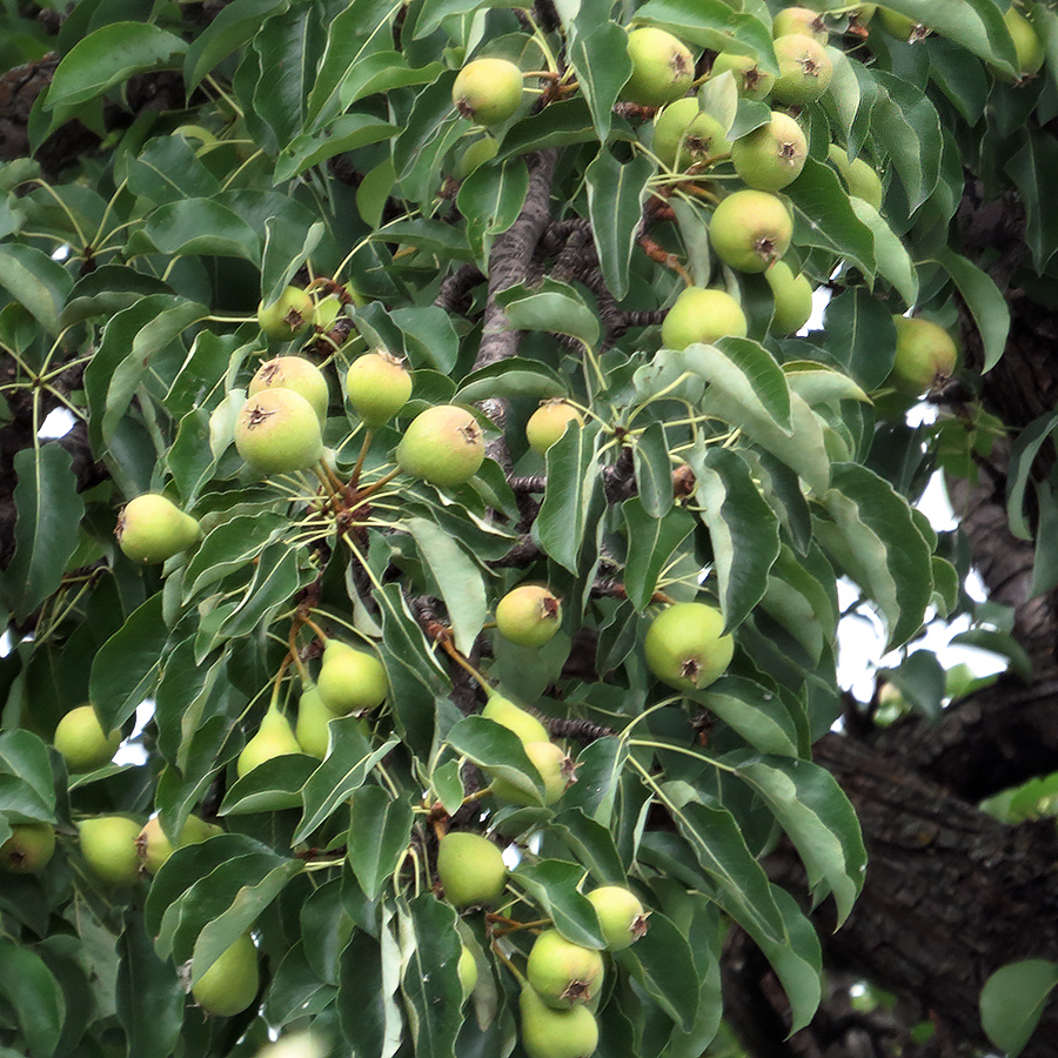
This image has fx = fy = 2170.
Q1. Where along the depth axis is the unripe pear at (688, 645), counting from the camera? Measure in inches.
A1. It's about 32.7 in away.

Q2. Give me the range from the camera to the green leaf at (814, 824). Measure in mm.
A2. Maybe 828 mm.

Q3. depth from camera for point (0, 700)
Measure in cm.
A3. Estimated at 105.3 cm.

